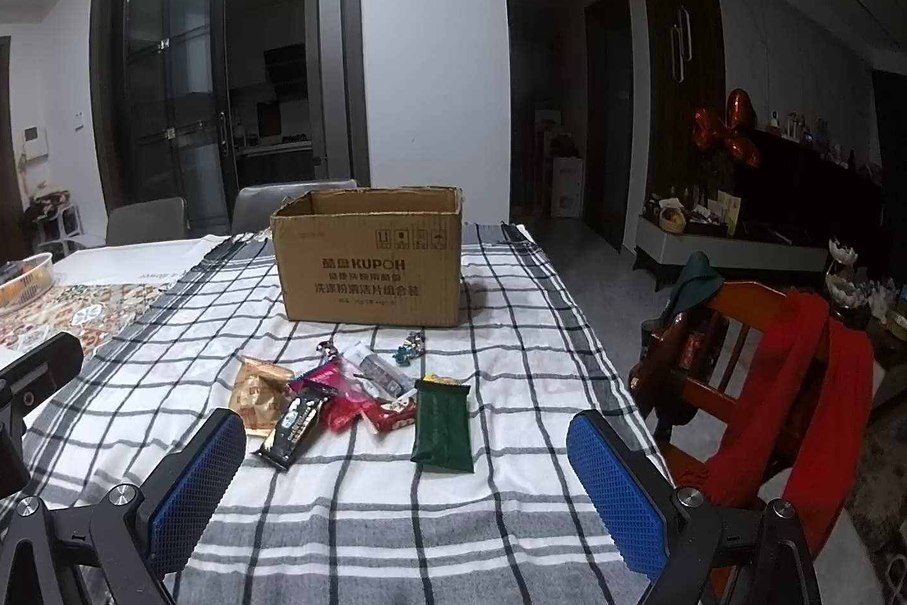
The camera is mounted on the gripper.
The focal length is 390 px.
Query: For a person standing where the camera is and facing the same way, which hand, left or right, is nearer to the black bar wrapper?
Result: left
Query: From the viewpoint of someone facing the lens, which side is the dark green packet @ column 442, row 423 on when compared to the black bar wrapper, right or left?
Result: left
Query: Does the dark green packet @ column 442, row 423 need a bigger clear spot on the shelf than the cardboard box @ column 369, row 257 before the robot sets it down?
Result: no
